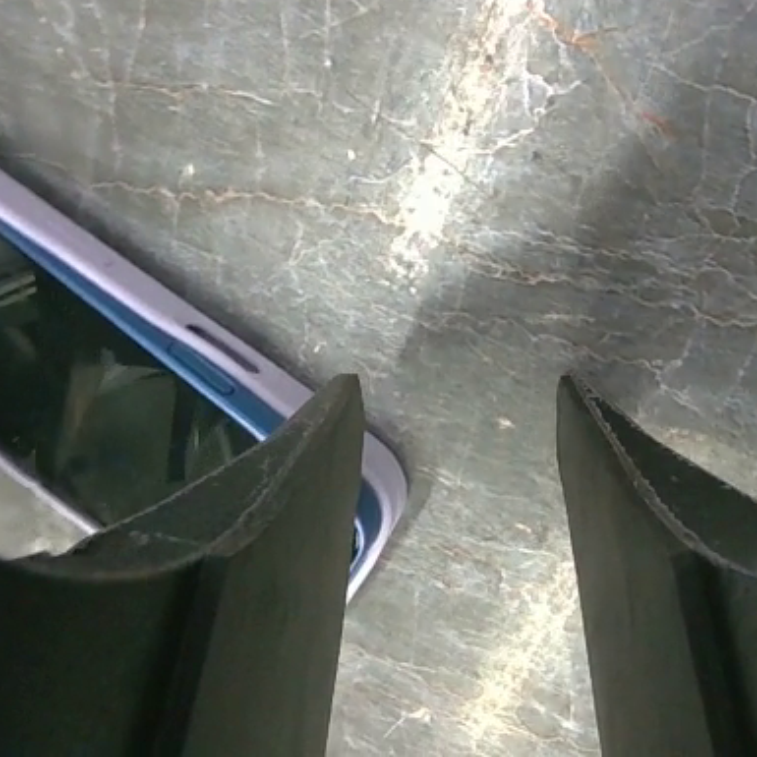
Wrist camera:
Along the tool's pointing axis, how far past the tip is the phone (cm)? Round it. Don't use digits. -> Two centimetres.
